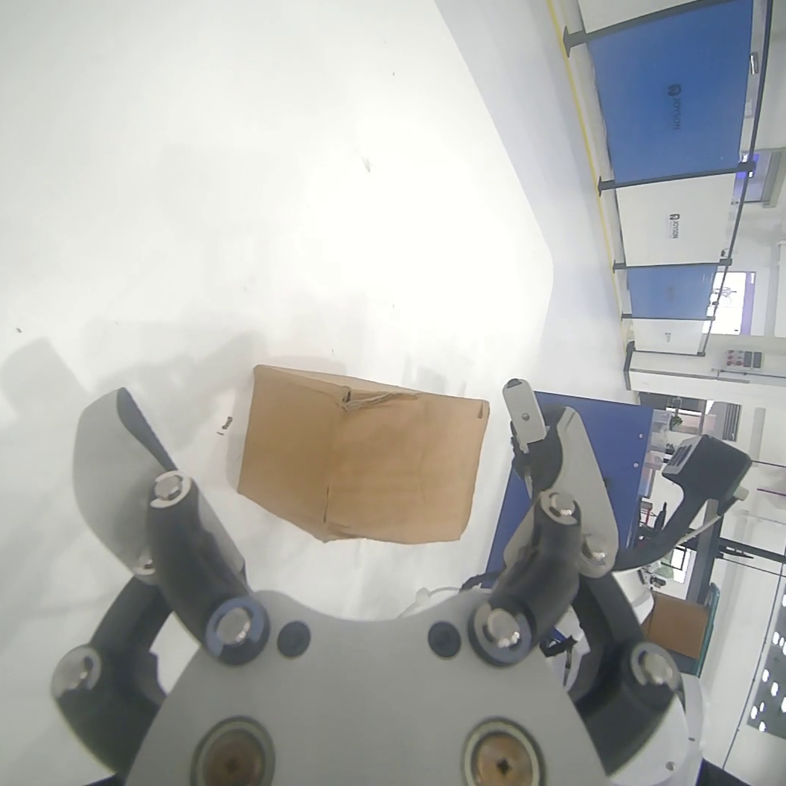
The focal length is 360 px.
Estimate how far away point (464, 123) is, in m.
0.350
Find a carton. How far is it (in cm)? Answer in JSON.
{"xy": [358, 469], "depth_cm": 16.4}
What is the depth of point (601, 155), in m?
3.063
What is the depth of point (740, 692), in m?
3.649
